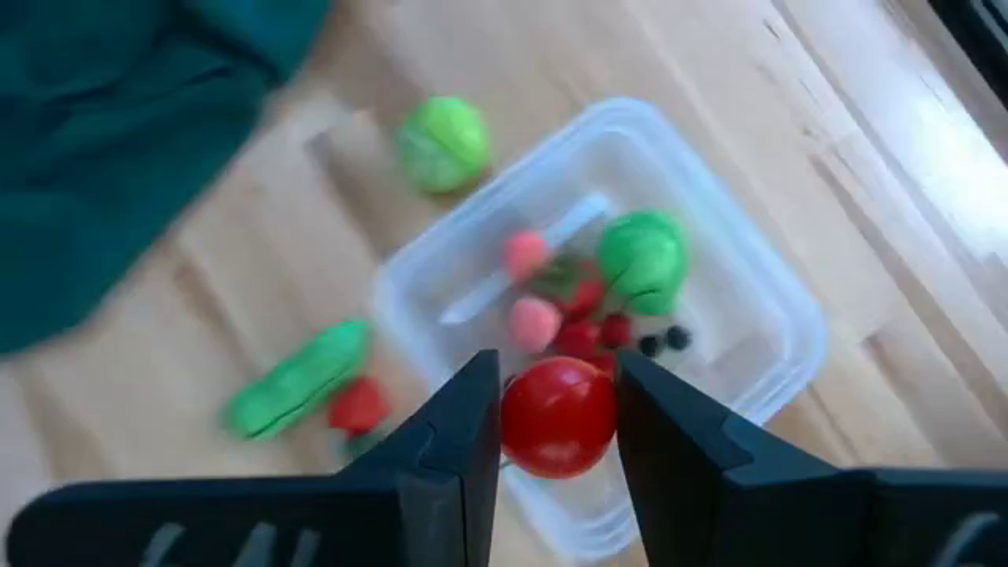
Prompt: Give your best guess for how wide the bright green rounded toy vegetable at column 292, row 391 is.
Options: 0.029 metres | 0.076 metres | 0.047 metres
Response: 0.029 metres

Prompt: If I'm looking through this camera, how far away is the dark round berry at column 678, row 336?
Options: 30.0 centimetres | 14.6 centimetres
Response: 30.0 centimetres

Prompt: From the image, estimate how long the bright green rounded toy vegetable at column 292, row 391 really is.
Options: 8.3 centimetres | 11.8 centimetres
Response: 8.3 centimetres

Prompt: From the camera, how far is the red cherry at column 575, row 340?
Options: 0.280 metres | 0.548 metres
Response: 0.280 metres

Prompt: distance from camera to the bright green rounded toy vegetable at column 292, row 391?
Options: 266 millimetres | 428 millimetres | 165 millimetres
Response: 266 millimetres

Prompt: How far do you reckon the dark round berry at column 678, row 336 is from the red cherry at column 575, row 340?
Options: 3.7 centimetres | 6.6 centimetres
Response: 6.6 centimetres

